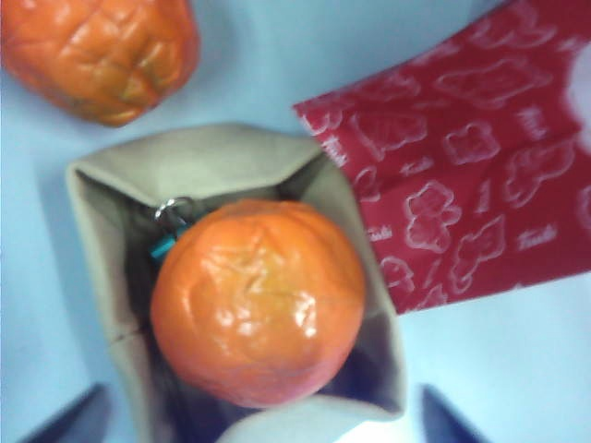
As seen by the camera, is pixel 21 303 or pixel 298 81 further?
pixel 298 81

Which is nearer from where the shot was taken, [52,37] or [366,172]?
[52,37]

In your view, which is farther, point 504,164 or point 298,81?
point 298,81

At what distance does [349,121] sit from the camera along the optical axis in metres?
0.194

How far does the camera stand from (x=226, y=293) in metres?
0.132

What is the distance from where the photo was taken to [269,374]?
138 mm

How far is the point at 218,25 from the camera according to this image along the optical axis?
227 mm

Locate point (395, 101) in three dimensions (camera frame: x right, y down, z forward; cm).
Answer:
(4.2, -5.5, 19.1)

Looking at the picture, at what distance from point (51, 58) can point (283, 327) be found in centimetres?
11.7

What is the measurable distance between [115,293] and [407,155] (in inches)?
5.30

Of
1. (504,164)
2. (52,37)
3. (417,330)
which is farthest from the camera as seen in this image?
(417,330)

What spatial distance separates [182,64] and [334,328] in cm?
11.9

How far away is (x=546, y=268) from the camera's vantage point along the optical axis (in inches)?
6.24

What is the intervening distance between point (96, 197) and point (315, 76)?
0.137 meters

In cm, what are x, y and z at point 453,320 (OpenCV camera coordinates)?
(8.6, 5.6, 23.9)

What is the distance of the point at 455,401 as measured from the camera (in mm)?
232

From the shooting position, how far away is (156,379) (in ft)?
0.546

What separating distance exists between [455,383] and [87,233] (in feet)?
0.659

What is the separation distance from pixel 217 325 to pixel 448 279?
0.103m

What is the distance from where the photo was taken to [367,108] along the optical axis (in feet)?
0.637

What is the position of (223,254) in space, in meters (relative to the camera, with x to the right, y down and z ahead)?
(-0.026, 0.010, 0.136)

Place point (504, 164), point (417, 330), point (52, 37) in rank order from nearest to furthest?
1. point (52, 37)
2. point (504, 164)
3. point (417, 330)

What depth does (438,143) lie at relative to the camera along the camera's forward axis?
0.617 feet
